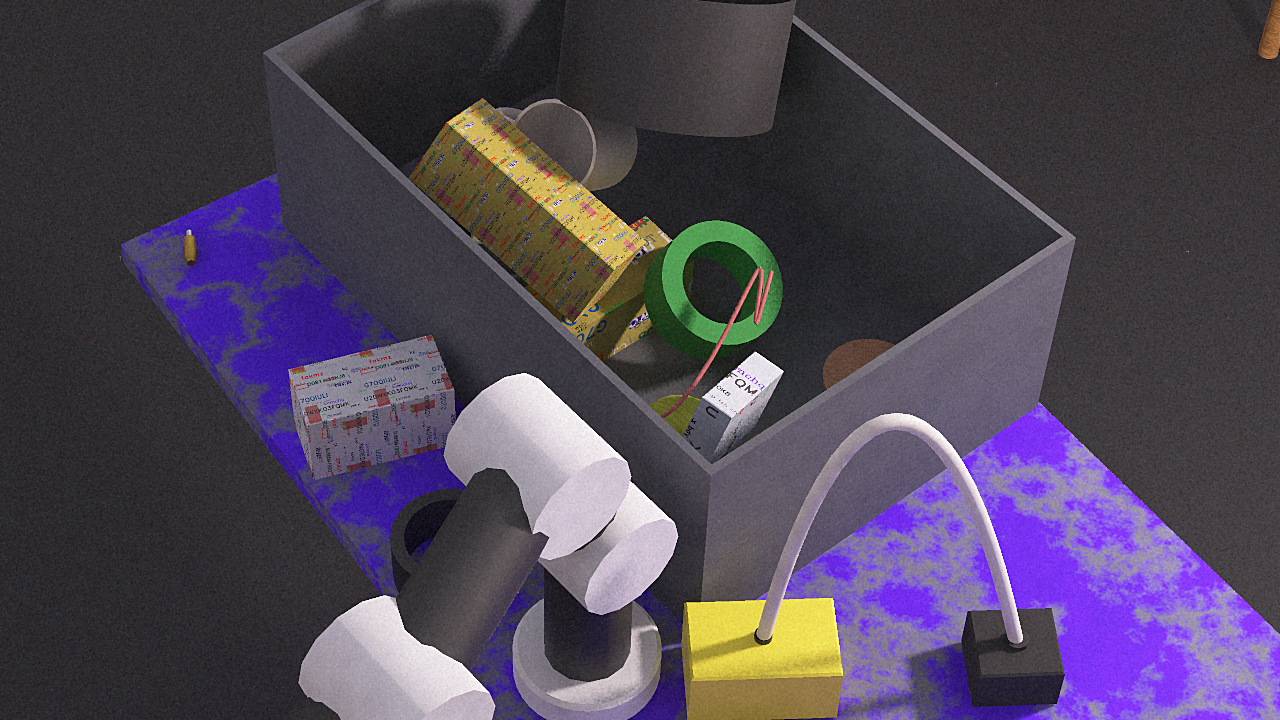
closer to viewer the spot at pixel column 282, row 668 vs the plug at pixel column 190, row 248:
The plug at pixel column 190, row 248
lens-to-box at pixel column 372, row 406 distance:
2.15 m
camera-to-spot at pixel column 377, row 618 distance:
1.71 m
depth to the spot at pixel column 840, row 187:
2.33 m
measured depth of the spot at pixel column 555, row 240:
2.16 m
